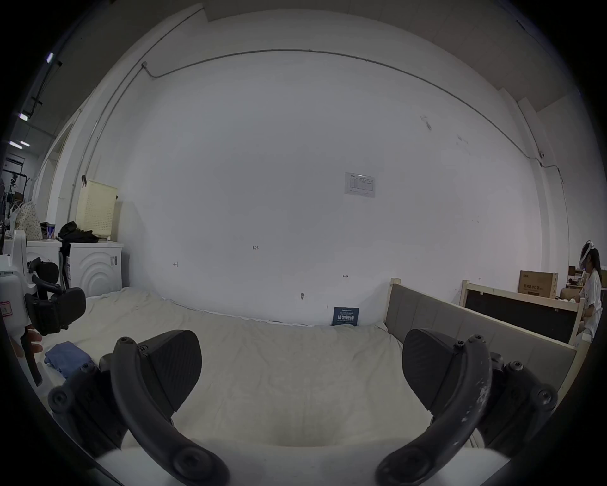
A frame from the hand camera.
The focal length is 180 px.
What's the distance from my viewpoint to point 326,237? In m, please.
1.162 m

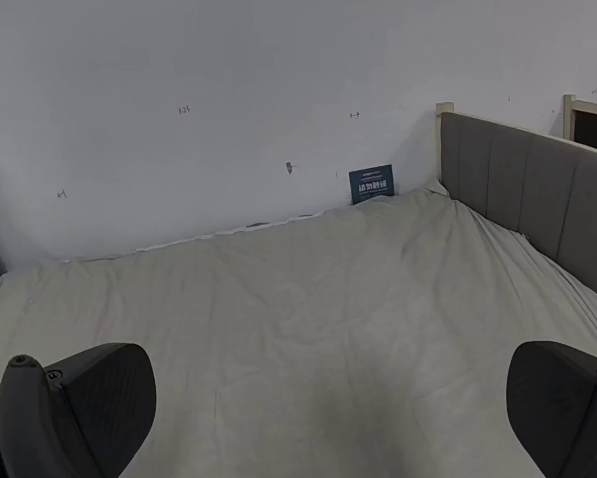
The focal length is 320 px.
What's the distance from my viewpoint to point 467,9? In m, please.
0.892 m

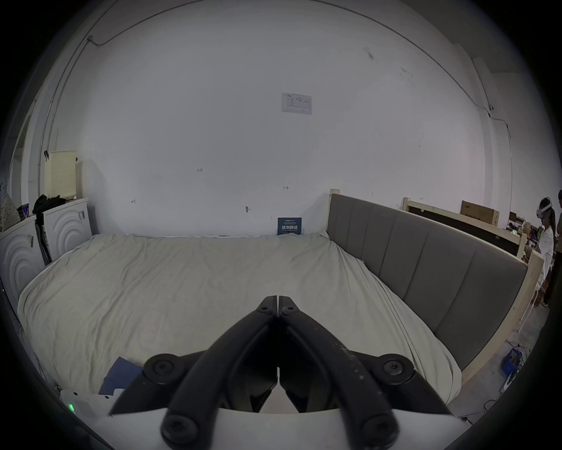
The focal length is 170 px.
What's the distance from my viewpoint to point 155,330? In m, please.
0.315 m

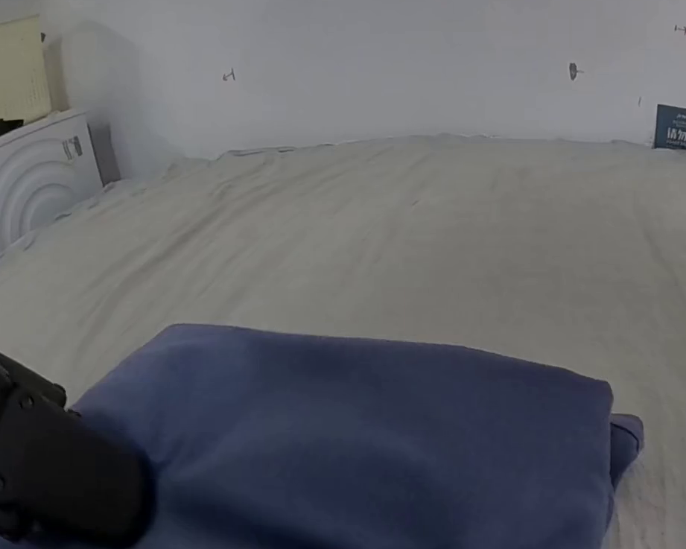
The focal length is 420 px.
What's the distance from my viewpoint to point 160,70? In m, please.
1.342 m

